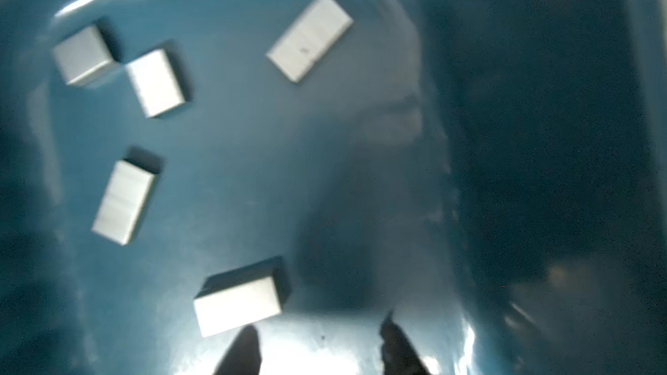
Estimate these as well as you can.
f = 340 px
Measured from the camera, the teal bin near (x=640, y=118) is 0.051 meters away.
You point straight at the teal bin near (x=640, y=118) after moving 0.049 meters right and 0.068 meters up.
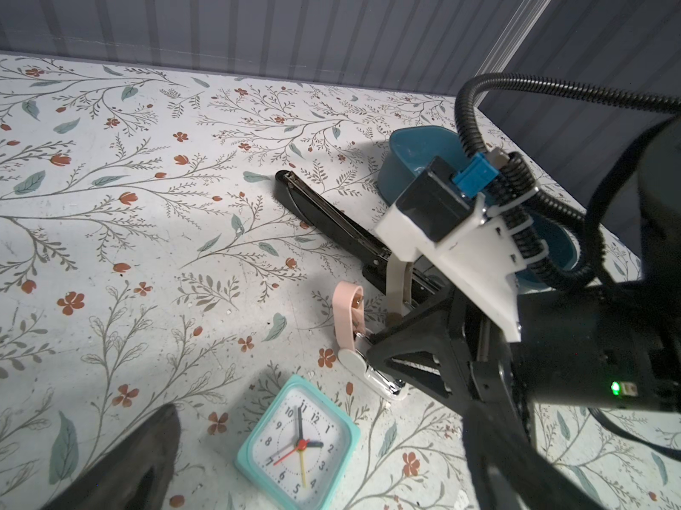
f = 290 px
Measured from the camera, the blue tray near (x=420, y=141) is 0.422 meters away.
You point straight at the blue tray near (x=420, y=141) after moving 0.153 meters right and 0.038 meters up.
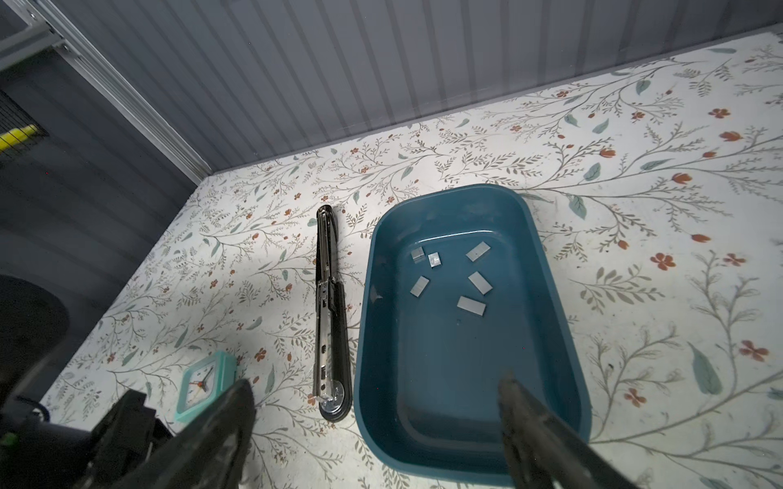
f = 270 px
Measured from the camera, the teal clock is 0.336 meters away.
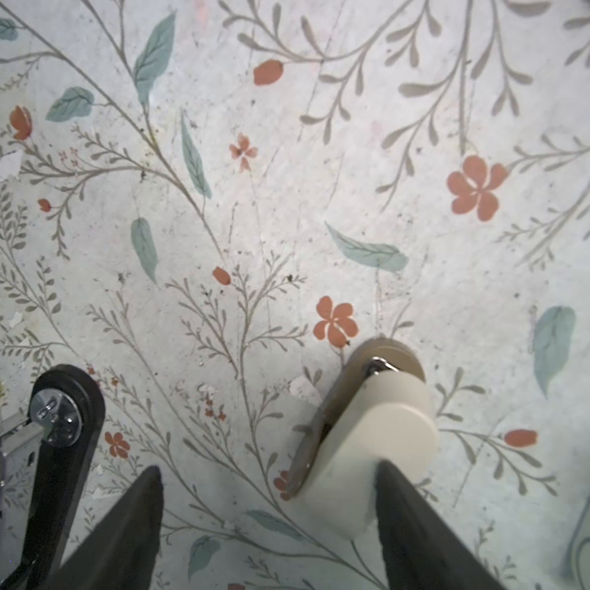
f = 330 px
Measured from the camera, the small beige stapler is 0.093 meters away.
